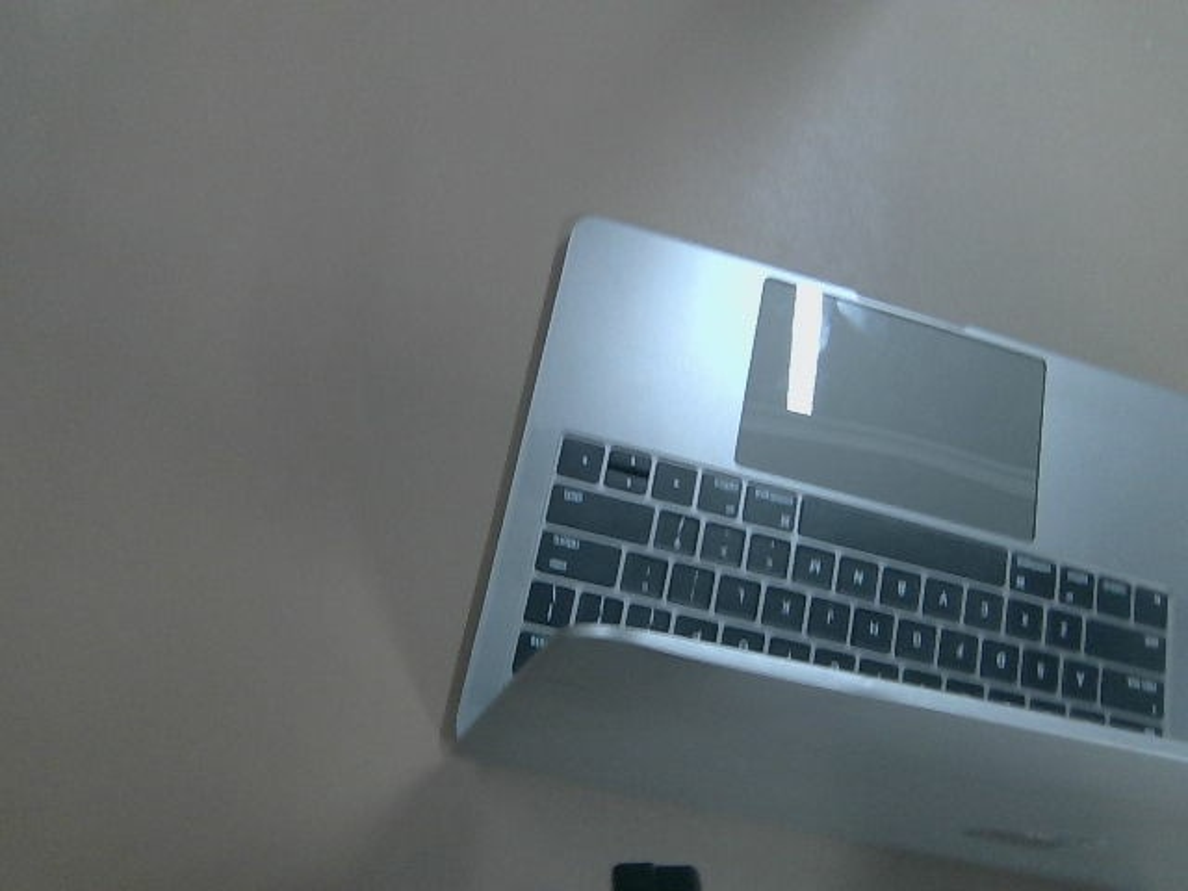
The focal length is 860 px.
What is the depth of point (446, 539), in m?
0.328
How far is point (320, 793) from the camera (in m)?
0.301
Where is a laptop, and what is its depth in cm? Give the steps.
Pixel: (839, 561)
Edges: (810, 829), (932, 320)
Apparent size = sqrt((932 - 810)**2 + (829 - 320)**2) = 523 px
Actual size ~ 22.0 cm
Distance from the camera = focal length * actual size / apparent size = 860 * 22.0 / 523 = 36.2 cm
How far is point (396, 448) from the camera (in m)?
0.332
